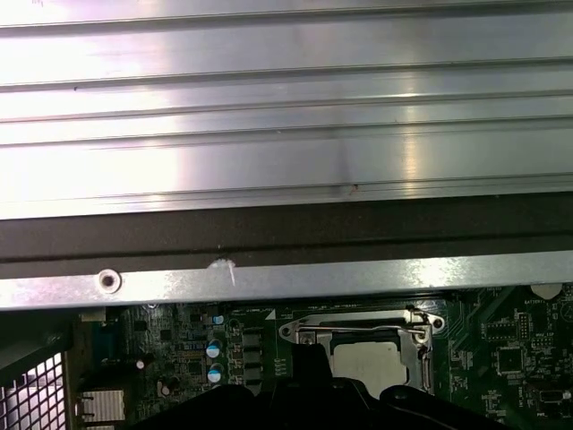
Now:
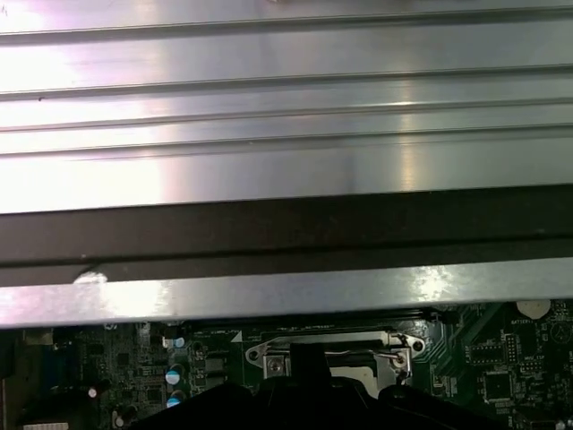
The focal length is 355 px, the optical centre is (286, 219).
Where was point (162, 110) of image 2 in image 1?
[195, 100]
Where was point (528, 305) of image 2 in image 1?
[541, 287]
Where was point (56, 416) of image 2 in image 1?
[110, 385]
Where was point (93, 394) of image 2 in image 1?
[141, 366]
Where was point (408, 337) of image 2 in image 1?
[429, 315]
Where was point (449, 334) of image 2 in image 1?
[467, 313]
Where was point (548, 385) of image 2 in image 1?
[556, 359]
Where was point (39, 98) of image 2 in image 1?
[75, 88]
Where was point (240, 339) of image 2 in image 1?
[273, 317]
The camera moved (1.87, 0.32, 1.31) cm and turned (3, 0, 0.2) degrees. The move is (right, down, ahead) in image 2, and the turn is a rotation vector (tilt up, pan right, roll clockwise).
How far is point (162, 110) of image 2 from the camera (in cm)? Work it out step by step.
In image 1: (195, 100)
Lens distortion: small
Without the rotation = (195, 100) rotated by (-3, 0, -0.2) degrees = (196, 121)
Parallax in x = 196 − 162 = 34 px
Pixels from centre = 196 − 286 = -90 px
Depth = (focal length × move right − pixels from centre × move ahead) ÷ parallax = (355 × 1.87 − (-90) × 1.31) ÷ 34 = (663.85 − (-117.9)) ÷ 34 = 781.75 ÷ 34 = 23.0 cm
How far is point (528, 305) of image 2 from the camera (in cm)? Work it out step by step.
In image 1: (541, 287)
Lens distortion: small
Without the rotation = (541, 287) rotated by (-3, 0, -0.2) degrees = (544, 306)
Parallax in x = 544 − 528 = 16 px
Pixels from centre = 544 − 286 = 258 px
Depth = (focal length × move right − pixels from centre × move ahead) ÷ parallax = (355 × 1.87 − 258 × 1.31) ÷ 16 = (663.85 − 337.98) ÷ 16 = 325.87 ÷ 16 = 20.4 cm
